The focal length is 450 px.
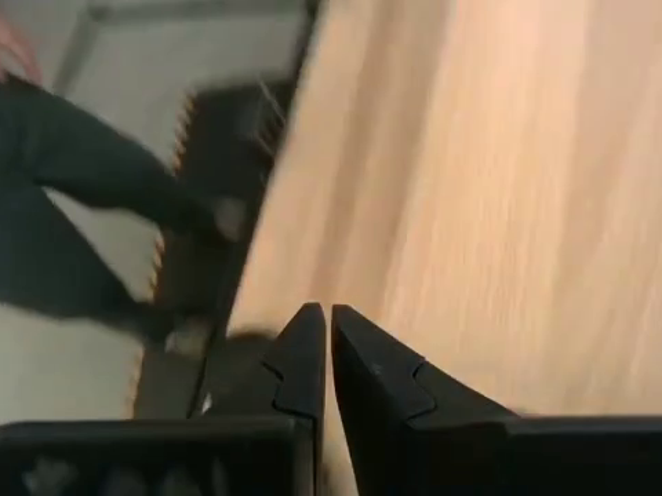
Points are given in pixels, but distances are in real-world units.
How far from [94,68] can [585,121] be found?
2039 millimetres

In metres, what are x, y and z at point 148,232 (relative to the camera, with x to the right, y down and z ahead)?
(-0.630, -0.055, 1.494)

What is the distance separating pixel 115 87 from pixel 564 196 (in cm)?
188.3

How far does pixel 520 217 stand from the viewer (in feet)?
1.235

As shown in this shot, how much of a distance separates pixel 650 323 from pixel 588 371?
5.4cm

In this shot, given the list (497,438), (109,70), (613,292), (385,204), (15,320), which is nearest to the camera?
(497,438)

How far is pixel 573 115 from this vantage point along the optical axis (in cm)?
38.8

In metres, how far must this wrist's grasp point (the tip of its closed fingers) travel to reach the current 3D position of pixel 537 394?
0.285

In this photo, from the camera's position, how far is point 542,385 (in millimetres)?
338

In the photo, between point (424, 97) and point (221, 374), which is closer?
point (221, 374)

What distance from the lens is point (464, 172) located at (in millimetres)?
400

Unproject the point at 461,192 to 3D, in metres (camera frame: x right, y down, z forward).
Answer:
(0.111, -0.048, 0.396)

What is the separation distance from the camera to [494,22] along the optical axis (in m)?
0.433

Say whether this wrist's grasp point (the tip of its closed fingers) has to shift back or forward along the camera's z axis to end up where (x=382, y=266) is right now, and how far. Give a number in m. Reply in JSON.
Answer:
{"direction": "forward", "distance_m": 0.288}

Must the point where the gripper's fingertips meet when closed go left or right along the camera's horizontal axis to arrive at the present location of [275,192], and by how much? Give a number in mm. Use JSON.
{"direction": "left", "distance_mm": 58}

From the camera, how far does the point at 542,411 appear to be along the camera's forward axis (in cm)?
33.4

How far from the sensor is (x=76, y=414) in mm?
1360

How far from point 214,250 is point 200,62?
0.778 meters

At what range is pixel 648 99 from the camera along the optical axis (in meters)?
0.375

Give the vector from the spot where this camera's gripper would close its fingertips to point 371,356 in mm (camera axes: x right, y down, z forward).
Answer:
(6, 1, -32)

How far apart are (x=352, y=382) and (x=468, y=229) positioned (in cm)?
32.3

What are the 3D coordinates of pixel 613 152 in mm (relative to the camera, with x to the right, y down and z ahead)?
(222, -76, 371)

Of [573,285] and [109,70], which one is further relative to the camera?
[109,70]

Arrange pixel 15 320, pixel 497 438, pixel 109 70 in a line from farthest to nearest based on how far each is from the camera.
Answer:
pixel 109 70
pixel 15 320
pixel 497 438

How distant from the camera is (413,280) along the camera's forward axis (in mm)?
387

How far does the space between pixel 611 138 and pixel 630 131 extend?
0.014 meters

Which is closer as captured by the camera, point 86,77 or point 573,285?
point 573,285
